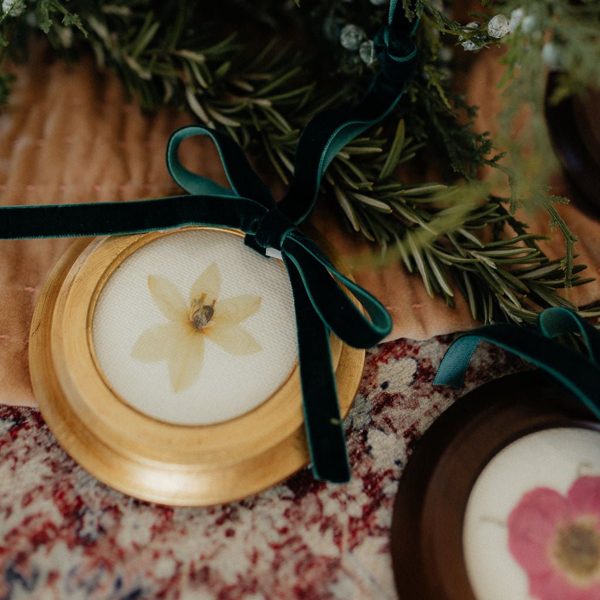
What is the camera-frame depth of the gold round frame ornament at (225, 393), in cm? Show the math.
Opposite edges: (29, 372), (300, 372)
True span across the line of sight ≈ 7.6 cm
Apparent span = 300 - 29 = 271 px
Focal length ≈ 920 px
Distance from the camera = focal length * true span / apparent span = 920 * 7.6 / 271 = 25.8 cm
